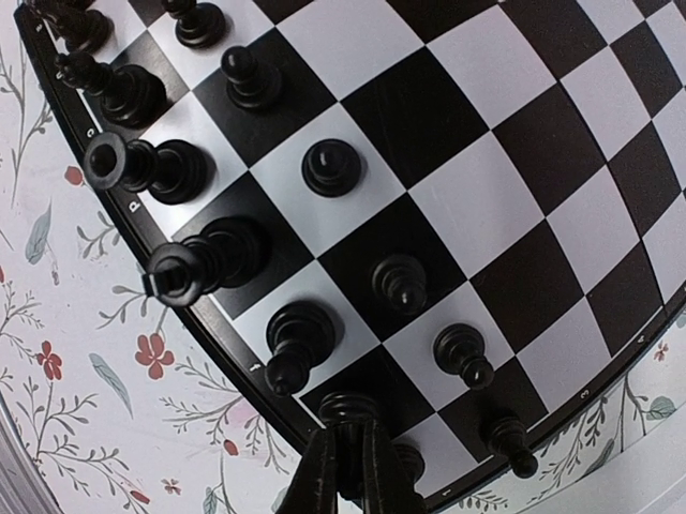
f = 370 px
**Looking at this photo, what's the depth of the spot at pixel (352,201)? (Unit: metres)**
It's about 0.100 metres away.

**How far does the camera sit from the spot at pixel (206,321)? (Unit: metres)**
Looks like 0.105 metres.

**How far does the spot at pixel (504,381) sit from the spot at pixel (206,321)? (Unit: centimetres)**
Somewhere around 9.7 centimetres.

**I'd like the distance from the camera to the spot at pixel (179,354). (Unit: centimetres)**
It's roughly 12.4 centimetres from the lens.

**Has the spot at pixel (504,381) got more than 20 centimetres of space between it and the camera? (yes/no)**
No

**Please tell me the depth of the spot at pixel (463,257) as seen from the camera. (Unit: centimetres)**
Approximately 10.2 centimetres.

